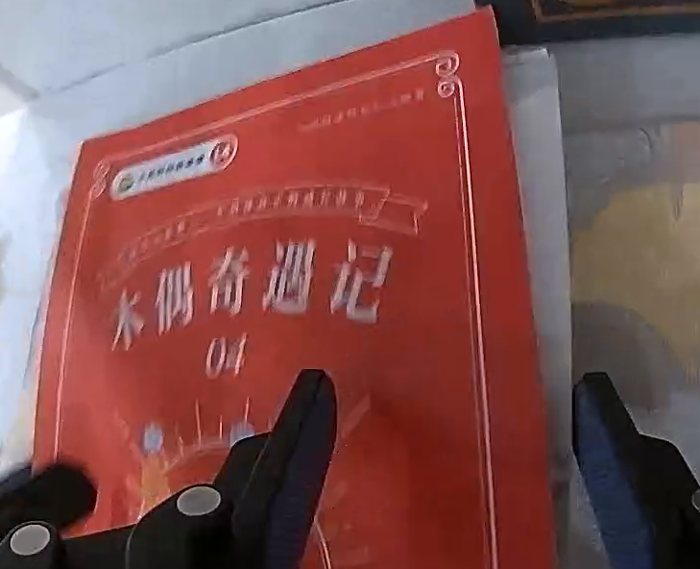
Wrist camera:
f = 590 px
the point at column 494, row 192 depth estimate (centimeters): 14
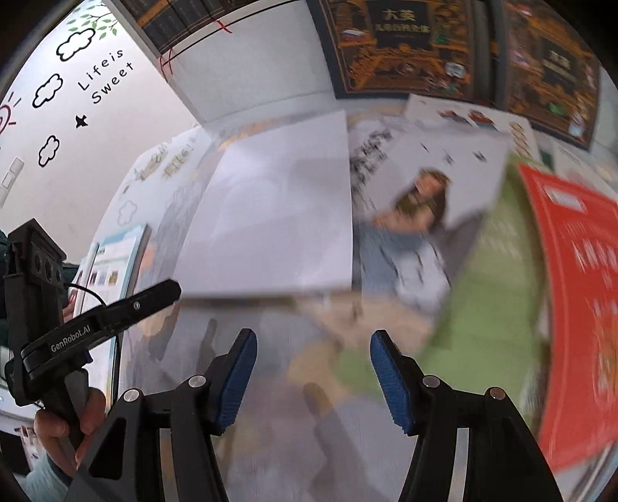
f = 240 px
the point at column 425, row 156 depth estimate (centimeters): 16
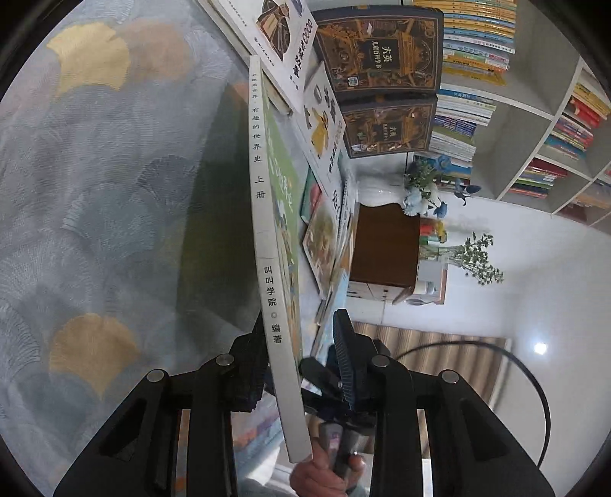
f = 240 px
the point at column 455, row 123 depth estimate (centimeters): 48
